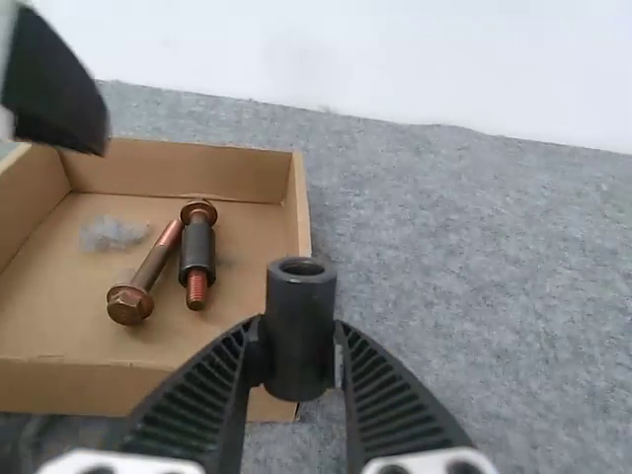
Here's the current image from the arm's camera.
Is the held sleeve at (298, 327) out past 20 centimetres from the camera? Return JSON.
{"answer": false}
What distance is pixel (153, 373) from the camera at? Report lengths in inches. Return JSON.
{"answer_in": 7.1}
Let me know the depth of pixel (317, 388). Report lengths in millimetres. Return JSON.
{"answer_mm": 122}
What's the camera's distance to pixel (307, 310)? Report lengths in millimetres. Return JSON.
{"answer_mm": 113}
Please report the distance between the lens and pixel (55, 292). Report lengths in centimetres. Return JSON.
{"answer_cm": 25.6}
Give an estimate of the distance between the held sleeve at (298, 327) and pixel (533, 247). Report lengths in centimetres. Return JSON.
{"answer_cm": 28.9}
